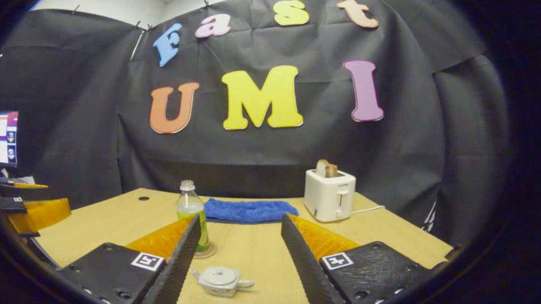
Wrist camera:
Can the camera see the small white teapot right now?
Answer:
yes
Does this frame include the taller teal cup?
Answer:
no
